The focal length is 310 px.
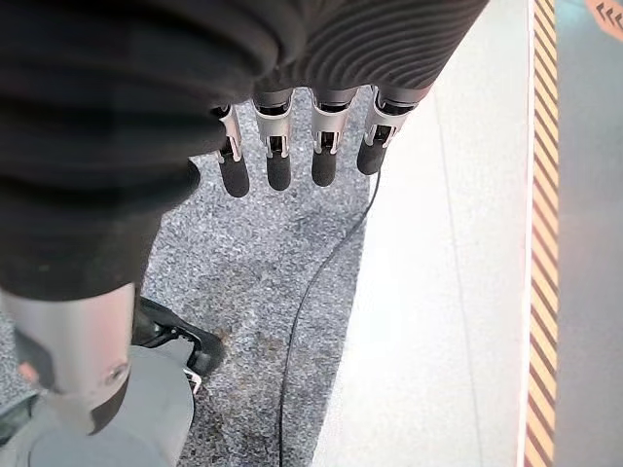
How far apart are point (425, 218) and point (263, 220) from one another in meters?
0.356

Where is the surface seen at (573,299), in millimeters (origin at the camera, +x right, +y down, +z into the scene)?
(662, 117, 739)

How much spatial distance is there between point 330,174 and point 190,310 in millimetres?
389

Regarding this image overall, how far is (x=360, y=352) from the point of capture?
0.565 meters

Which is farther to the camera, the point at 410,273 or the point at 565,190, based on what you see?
the point at 565,190

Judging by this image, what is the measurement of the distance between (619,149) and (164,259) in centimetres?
127.9

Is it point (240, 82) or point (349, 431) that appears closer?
point (240, 82)

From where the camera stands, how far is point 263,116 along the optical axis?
4.95 inches

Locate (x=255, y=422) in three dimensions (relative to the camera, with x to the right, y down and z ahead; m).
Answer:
(-0.068, 0.277, 0.495)

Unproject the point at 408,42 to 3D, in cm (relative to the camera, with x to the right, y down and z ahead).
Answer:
(3.0, -5.6, 8.3)

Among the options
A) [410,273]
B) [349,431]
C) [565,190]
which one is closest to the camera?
[349,431]

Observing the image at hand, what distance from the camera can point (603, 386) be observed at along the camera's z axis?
715 mm

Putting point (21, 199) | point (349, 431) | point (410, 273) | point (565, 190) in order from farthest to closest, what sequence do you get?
point (565, 190)
point (410, 273)
point (349, 431)
point (21, 199)

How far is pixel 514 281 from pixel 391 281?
31.6 centimetres

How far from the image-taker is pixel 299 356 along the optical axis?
528 millimetres

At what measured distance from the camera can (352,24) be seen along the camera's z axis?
75 mm

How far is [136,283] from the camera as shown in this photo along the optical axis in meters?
0.063

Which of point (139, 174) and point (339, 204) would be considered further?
point (339, 204)

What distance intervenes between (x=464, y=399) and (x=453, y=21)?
0.700 m

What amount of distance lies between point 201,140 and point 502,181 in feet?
2.851

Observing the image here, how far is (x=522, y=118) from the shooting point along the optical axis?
807 mm

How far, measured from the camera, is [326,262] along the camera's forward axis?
1.865 ft

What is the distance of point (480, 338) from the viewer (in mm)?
644
